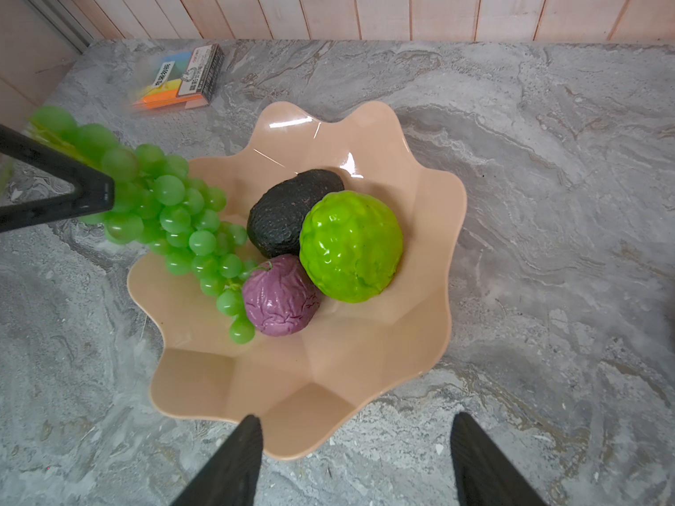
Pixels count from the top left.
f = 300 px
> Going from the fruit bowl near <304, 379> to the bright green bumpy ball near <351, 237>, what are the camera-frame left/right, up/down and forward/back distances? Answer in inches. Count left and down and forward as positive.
(-1.3, -3.7, -0.9)
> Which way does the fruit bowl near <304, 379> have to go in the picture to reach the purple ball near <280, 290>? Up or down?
up
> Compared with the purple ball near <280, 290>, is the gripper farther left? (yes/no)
No
